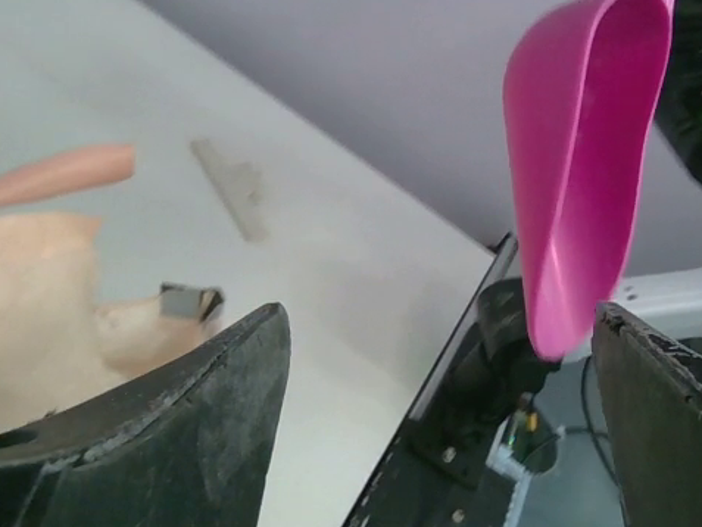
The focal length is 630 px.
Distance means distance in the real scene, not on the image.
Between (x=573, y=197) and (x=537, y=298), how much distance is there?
0.042 metres

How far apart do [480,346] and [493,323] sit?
35mm

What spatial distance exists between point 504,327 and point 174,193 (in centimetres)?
35.7

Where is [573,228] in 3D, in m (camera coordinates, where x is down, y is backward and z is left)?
(-0.011, -0.196, -0.072)

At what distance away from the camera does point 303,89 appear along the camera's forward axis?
2.964ft

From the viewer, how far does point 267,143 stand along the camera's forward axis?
0.785 m

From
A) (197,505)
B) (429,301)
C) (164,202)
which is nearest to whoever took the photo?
(197,505)

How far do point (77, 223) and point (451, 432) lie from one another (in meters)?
0.405

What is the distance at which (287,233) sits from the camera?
0.690m

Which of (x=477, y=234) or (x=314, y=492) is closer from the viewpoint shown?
(x=314, y=492)

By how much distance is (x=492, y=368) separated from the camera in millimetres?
538

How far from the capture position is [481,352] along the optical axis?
0.555m

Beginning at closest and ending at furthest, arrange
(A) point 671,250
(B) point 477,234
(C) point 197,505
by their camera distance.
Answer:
(C) point 197,505 → (A) point 671,250 → (B) point 477,234

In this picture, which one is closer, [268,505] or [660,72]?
[660,72]

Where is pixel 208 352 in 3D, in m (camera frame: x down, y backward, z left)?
(0.015, -0.116, 0.024)

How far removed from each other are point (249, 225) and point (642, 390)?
23.12 inches

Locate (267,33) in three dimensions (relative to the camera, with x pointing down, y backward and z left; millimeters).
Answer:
(-318, -887, 113)

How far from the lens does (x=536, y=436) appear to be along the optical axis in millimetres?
621

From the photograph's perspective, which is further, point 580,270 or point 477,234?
point 477,234

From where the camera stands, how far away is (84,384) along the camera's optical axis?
0.269m

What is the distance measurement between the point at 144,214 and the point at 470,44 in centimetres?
43.1

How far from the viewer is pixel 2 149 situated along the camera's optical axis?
2.019 ft

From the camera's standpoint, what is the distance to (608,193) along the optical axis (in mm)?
197
